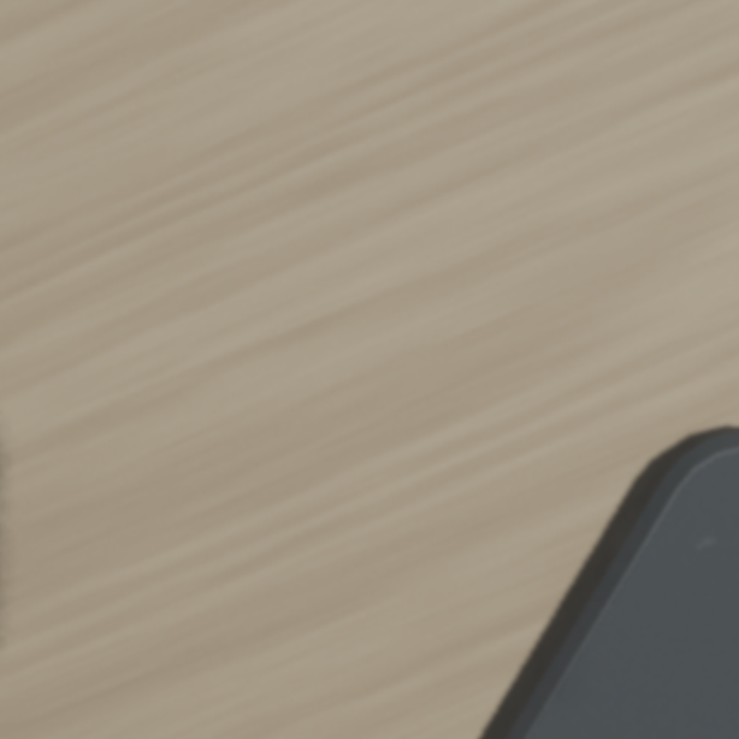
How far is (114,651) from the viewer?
158 millimetres

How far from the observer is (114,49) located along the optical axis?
0.151 meters

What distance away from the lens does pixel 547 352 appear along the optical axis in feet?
0.507

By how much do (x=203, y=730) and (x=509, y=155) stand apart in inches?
3.09

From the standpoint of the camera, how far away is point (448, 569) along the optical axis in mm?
157

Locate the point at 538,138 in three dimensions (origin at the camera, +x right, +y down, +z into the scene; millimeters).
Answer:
(19, -27, 152)

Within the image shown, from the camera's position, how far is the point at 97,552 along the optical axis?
0.515ft

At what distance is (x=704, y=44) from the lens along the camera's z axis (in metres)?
0.151

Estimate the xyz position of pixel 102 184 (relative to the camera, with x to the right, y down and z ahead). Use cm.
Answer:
(-3.1, -2.2, 15.3)

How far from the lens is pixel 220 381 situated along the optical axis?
155 millimetres

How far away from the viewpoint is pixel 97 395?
155 mm

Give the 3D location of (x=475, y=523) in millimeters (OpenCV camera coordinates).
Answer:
(13, 19, 157)

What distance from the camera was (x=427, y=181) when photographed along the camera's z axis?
15.3 cm
